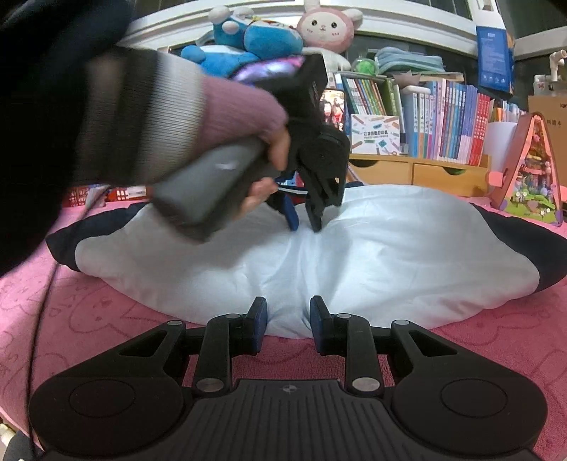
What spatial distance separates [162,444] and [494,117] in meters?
0.802

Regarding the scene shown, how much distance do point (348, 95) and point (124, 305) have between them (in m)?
0.630

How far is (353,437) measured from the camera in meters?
0.040

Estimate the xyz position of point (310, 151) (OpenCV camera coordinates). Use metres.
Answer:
(0.018, -0.076, 0.206)

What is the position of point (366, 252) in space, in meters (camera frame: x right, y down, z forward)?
(0.053, 0.005, 0.178)

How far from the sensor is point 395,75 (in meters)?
0.530

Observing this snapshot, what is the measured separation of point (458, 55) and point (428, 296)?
0.920 m

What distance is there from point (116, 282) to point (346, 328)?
0.187 meters

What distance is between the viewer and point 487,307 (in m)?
0.141

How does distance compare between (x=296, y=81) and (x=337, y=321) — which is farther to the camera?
(x=296, y=81)

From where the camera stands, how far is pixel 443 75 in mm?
499

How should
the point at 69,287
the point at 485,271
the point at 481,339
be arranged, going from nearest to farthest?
the point at 481,339, the point at 485,271, the point at 69,287

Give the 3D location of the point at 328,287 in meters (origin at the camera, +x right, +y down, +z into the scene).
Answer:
(0.024, 0.026, 0.159)

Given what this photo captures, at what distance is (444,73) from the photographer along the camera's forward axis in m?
0.495

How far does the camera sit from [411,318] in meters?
0.142

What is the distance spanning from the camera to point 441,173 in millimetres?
538

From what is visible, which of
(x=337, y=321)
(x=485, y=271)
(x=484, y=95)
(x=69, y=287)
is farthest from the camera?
(x=484, y=95)

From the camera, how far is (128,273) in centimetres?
18.3

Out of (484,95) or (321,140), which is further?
(484,95)

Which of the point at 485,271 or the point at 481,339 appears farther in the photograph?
the point at 485,271

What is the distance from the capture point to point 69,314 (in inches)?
5.96

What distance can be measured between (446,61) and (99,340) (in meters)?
1.024

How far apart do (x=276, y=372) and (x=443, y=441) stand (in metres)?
0.100
